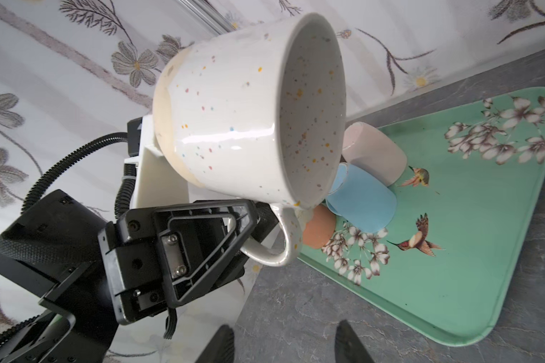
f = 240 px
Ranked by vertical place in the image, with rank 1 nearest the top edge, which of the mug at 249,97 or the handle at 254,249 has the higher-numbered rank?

The handle.

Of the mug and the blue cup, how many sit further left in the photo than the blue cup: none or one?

One.

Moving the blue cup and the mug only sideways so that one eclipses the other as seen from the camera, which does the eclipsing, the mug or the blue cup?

The mug.

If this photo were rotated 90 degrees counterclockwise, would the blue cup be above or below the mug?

Above.

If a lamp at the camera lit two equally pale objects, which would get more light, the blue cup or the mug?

The mug.

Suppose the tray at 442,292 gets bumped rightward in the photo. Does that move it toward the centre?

No.

